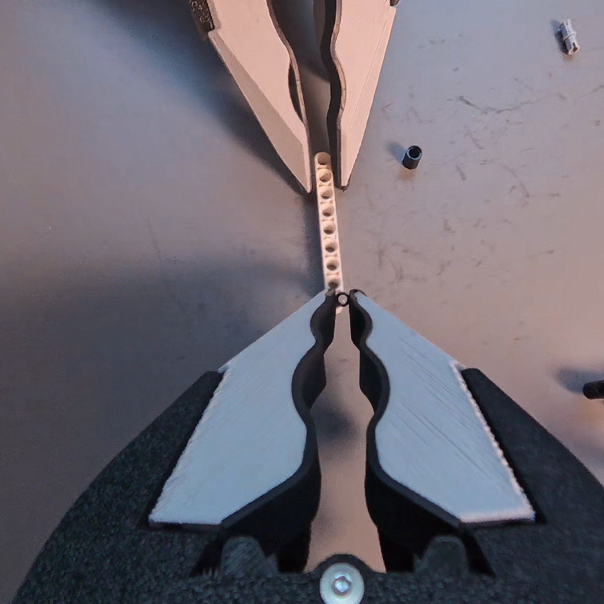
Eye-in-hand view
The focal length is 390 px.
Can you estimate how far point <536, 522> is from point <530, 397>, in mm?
115 millimetres
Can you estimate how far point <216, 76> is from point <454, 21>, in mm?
122 millimetres
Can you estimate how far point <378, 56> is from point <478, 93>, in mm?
71 millimetres
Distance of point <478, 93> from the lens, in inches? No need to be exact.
8 inches
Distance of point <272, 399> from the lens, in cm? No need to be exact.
9 centimetres
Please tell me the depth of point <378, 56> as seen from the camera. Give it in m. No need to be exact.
0.15 metres
